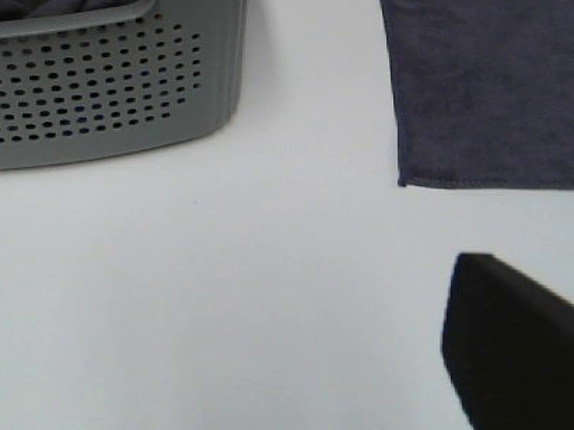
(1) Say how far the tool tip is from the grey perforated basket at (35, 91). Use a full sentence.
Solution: The grey perforated basket at (35, 91) sits 11.5 inches from the gripper's fingertips.
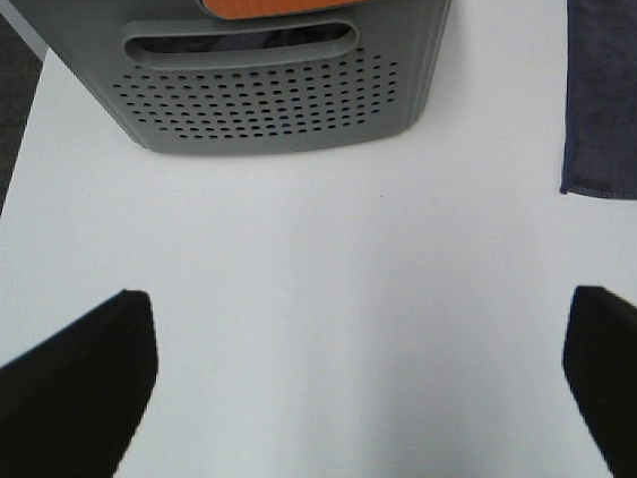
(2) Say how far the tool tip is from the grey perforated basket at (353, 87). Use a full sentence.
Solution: The grey perforated basket at (353, 87) sits 9.7 inches from the gripper's fingertips.
